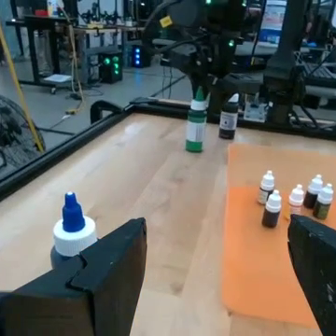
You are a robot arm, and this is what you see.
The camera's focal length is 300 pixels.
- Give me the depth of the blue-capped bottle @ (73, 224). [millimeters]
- 197 millimeters
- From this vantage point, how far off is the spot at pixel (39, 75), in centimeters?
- 446.7 centimeters
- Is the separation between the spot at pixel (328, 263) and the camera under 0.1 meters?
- yep
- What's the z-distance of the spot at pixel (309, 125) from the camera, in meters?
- 0.712 meters
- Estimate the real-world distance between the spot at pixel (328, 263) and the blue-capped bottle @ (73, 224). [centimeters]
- 15.9 centimeters
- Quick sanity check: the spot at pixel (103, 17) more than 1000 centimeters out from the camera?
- nope
